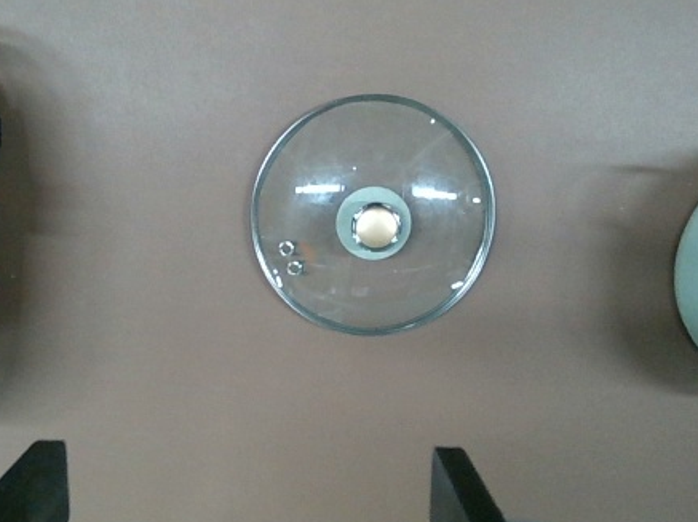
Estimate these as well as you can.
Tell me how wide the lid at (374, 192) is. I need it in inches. For the lid at (374, 192), the width is 9.5 inches.
